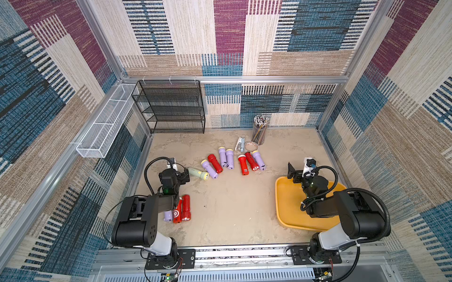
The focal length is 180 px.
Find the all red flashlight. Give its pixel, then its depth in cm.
(211, 157), 104.9 cm
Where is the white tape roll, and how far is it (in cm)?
(250, 146), 112.8 cm
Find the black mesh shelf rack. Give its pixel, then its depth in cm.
(167, 106), 111.3 cm
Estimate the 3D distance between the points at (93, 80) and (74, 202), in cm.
50.1
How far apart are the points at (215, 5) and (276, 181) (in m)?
0.82
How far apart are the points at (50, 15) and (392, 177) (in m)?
1.36
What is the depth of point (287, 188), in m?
0.95
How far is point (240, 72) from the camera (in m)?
0.96
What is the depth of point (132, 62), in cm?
89.5
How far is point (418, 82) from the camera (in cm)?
61.0
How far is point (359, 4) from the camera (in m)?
0.73
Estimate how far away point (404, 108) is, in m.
0.66
